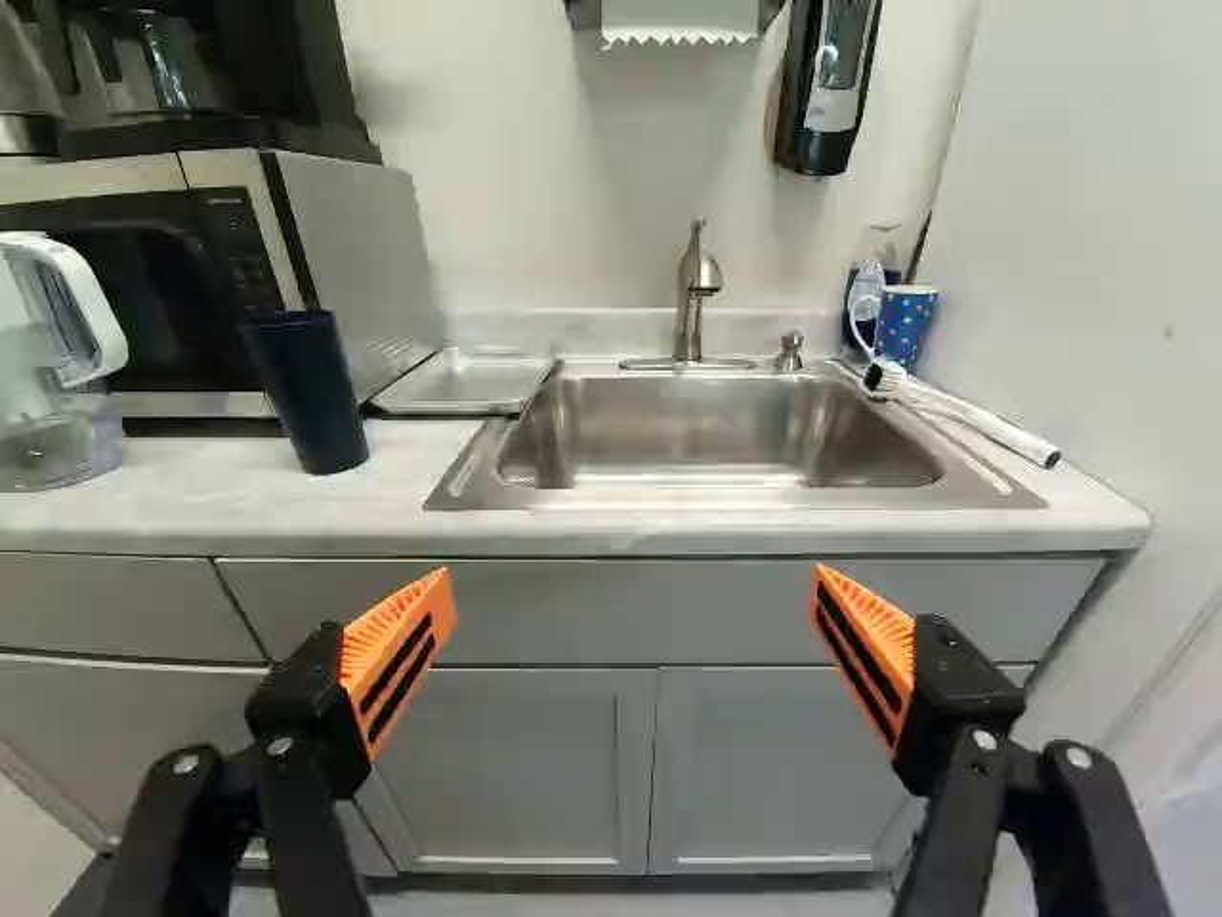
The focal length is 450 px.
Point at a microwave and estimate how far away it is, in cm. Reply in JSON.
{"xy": [314, 241], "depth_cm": 48.7}
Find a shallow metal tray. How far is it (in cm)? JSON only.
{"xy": [463, 379], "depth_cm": 75.8}
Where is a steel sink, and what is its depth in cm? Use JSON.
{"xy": [695, 430], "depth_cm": 80.7}
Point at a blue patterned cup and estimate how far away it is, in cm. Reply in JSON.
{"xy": [904, 325], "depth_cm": 71.1}
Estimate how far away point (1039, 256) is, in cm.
53.0
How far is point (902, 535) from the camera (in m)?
0.411
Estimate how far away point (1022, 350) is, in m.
0.556
